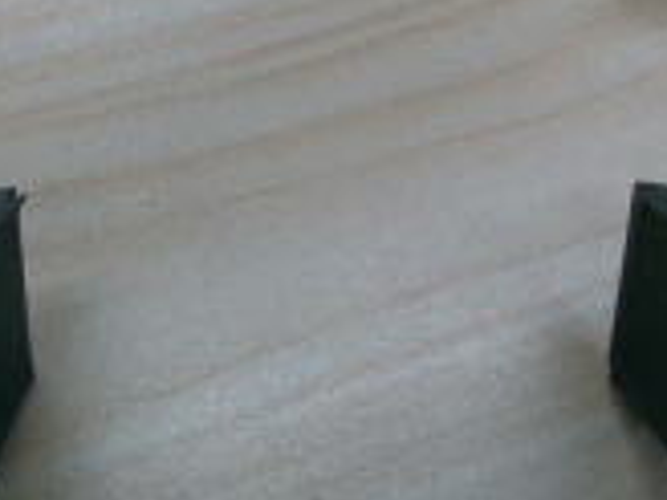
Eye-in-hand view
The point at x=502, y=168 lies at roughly 122 millimeters from the camera.
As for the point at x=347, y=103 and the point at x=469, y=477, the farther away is the point at x=347, y=103.
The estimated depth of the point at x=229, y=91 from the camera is 125 millimeters.
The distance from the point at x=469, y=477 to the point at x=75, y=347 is 49 millimeters.
